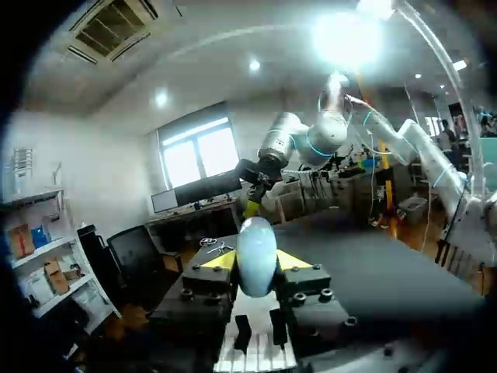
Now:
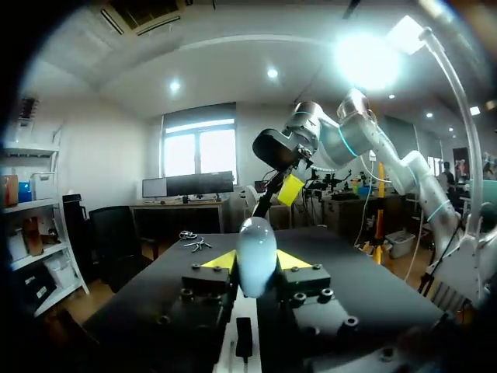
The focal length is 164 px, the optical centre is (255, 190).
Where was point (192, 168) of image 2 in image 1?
[197, 173]
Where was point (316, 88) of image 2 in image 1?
[301, 70]
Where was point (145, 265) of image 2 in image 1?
[172, 278]
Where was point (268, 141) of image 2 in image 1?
moved
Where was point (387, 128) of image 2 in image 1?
[381, 99]
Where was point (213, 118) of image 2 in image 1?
[207, 121]
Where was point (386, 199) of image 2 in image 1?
[392, 168]
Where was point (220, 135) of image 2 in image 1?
[218, 135]
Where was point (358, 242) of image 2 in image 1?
[372, 215]
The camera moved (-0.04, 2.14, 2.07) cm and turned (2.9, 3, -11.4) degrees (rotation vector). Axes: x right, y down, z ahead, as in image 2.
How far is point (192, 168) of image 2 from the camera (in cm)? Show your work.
Match in image 1: (197, 173)
Lens distortion: small
Without the rotation = (197, 173) rotated by (-2.9, -3, 11.4) degrees = (191, 169)
Parallax in x = 191 − 192 = -1 px, too small to triangulate
Depth ≈ 291.0 cm
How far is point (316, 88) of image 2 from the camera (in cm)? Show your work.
Match in image 1: (301, 70)
Lens distortion: too large to triangulate
Depth ≈ 228.2 cm
